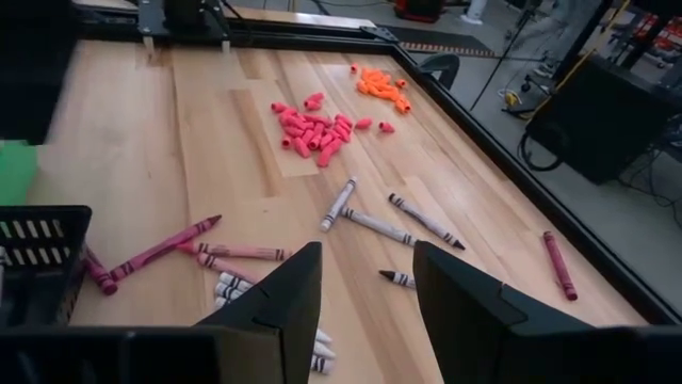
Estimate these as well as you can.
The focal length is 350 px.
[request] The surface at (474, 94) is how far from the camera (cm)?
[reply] The range from the camera to the surface at (474, 94) is 271.4 centimeters.
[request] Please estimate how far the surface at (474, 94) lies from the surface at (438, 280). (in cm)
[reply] The estimated distance from the surface at (438, 280) to the surface at (474, 94) is 294.2 centimeters.
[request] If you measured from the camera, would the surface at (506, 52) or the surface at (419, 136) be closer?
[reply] Comparing the surface at (506, 52) and the surface at (419, 136), the smaller distance from the camera belongs to the surface at (419, 136).
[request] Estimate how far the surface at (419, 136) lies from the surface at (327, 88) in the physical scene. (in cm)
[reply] The surface at (327, 88) and the surface at (419, 136) sit about 15.7 centimeters from each other.
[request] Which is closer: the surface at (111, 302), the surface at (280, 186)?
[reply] Comparing the surface at (111, 302) and the surface at (280, 186), the smaller distance from the camera belongs to the surface at (111, 302).
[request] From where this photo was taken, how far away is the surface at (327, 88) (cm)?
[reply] The picture puts the surface at (327, 88) at a depth of 52.2 centimeters.
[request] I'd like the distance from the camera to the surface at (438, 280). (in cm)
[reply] The surface at (438, 280) appears at a camera distance of 8.6 centimeters.
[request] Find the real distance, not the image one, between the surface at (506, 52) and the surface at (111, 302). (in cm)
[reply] Measured in 3D, the distance from the surface at (506, 52) to the surface at (111, 302) is 365.8 centimeters.
